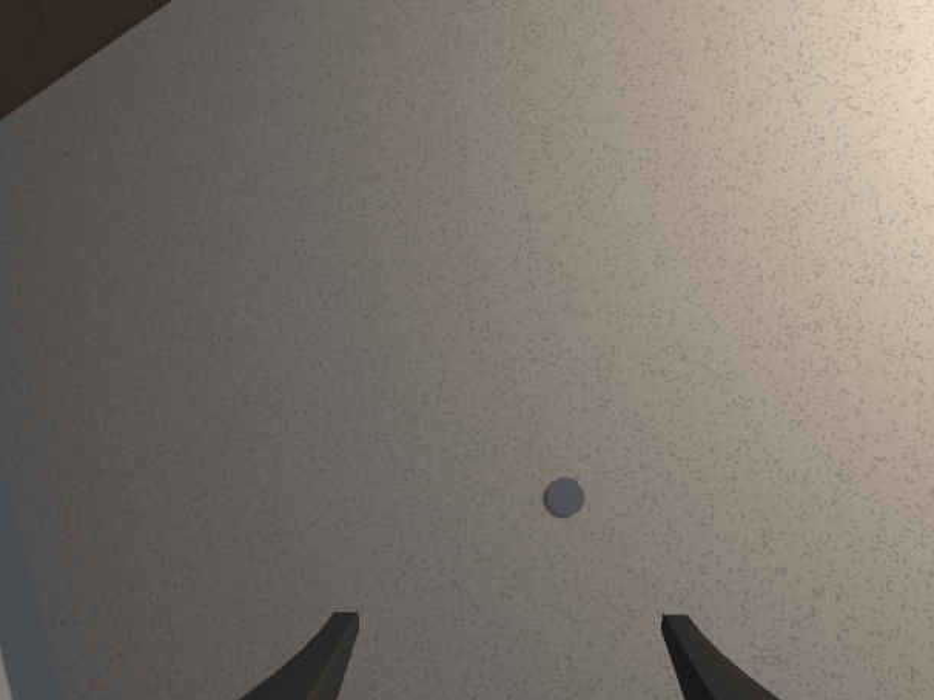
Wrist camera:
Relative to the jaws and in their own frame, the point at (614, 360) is 7.0 centimeters right, 0.9 centimeters up and 22.1 centimeters forward.
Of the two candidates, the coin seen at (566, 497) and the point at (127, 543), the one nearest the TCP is the coin seen at (566, 497).
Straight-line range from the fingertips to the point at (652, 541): 22.2 centimeters.
